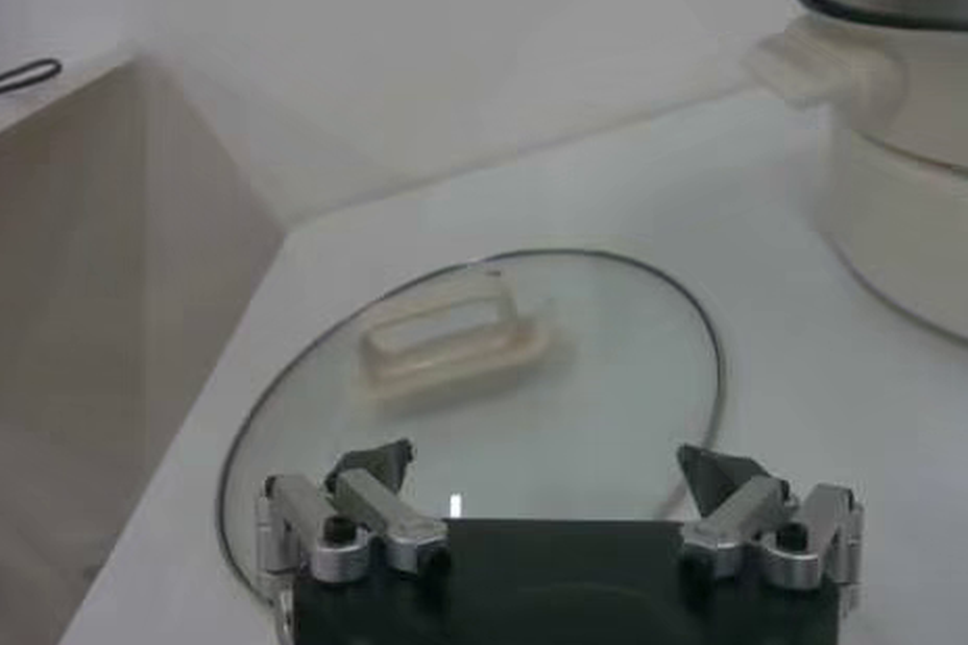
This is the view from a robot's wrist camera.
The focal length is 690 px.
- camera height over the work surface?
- About 24.4 centimetres
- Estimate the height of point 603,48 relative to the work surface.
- About 6.9 centimetres
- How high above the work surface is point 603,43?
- About 7.3 centimetres
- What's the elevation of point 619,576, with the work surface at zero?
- About 13.4 centimetres
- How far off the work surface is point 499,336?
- About 3.8 centimetres
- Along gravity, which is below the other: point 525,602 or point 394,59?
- Point 394,59
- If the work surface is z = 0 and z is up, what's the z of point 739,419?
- About 0.0 centimetres
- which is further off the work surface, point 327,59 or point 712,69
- Point 327,59
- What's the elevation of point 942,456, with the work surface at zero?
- About 0.0 centimetres
